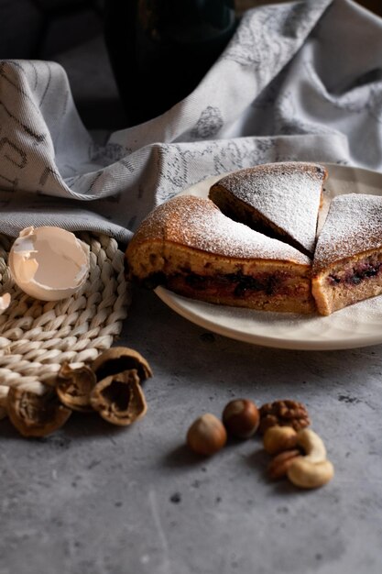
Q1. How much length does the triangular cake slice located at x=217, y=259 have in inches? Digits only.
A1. 4.2

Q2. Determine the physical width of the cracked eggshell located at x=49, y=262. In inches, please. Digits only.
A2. 1.7

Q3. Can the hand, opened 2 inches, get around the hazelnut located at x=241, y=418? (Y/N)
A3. Y.

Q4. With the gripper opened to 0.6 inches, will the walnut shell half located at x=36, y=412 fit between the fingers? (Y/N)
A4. N.

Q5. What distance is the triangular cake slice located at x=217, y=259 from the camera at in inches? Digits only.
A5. 24.9

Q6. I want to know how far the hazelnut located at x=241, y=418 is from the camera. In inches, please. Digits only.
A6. 22.2

